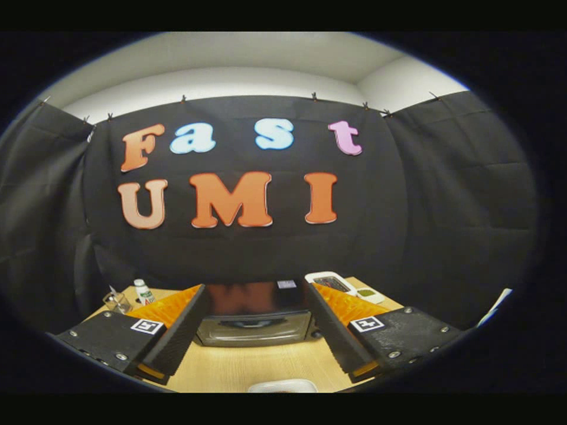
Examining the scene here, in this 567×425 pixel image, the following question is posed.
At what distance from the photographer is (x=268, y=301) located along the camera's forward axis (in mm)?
475

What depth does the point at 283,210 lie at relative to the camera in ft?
3.137

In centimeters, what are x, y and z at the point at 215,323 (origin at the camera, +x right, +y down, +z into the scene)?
(-15.0, 30.1, 36.3)

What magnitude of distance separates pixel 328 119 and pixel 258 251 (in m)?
0.950

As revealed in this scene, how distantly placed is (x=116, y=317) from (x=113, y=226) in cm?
111.5

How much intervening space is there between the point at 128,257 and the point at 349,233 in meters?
1.265

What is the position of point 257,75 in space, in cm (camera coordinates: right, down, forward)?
(-16.5, -138.5, 127.2)

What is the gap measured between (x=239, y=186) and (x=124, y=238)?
2.428ft

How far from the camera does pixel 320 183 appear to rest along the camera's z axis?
3.245 ft

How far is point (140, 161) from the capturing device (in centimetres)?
80.9

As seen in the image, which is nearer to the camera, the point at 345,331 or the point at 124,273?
the point at 345,331

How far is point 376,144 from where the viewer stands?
1077 mm

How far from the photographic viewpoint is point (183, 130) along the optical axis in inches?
33.60

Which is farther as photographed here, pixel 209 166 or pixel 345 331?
pixel 209 166

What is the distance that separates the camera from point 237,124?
910mm

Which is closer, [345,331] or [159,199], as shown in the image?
[345,331]

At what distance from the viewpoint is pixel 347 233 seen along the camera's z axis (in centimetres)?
103.0

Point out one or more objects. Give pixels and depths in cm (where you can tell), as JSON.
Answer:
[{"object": "clear container", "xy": [116, 302]}, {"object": "small bottle", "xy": [143, 292], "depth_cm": 47.7}, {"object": "toaster oven", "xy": [253, 316]}, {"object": "counter", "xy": [241, 369]}]
